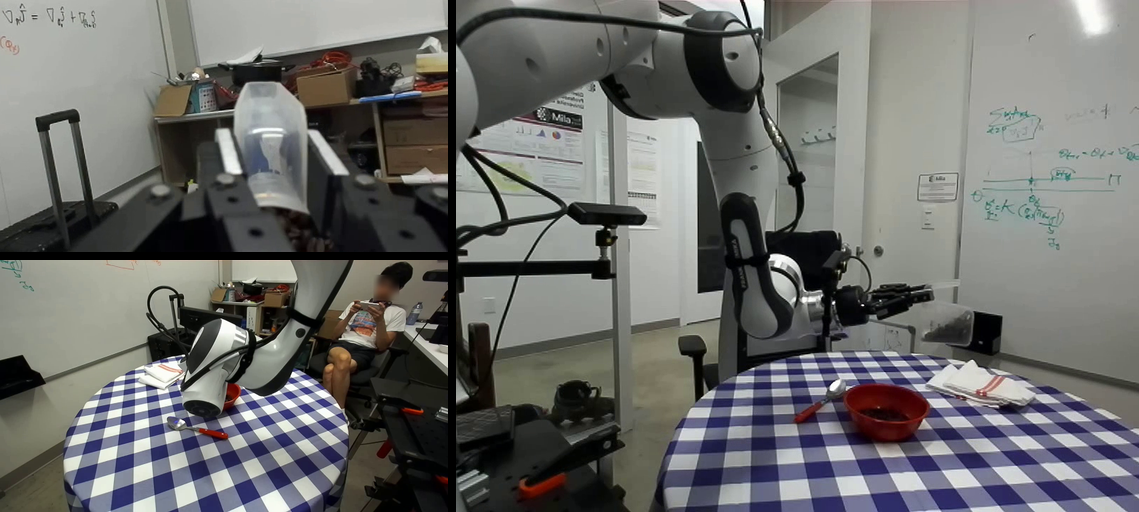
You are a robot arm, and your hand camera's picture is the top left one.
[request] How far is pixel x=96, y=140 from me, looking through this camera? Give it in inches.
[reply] It's 89.0 inches away.
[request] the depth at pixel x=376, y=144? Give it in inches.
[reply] Depth: 80.7 inches.
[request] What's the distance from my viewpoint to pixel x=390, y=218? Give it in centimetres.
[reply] Roughly 10.7 centimetres from the viewpoint.
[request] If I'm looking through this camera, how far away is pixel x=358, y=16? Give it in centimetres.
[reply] Roughly 232.0 centimetres from the viewpoint.
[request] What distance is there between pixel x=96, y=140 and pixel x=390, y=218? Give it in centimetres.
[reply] I get 226.7 centimetres.
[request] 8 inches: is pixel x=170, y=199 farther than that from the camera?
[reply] No
